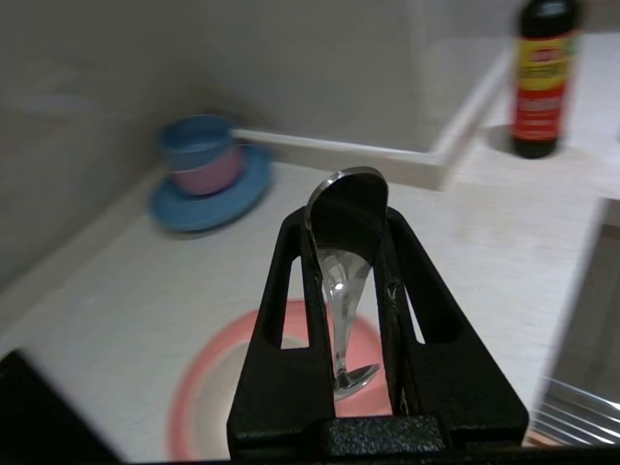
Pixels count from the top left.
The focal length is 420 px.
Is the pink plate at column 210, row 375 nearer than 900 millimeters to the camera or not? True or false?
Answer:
True
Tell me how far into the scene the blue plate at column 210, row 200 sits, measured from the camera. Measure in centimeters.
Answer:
64.4 centimeters
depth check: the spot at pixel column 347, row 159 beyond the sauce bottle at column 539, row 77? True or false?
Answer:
True
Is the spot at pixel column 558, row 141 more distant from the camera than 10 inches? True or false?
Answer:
True
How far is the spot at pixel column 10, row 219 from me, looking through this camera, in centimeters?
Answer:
56.7 centimeters
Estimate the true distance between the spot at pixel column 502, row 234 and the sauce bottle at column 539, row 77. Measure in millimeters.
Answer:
176 millimeters
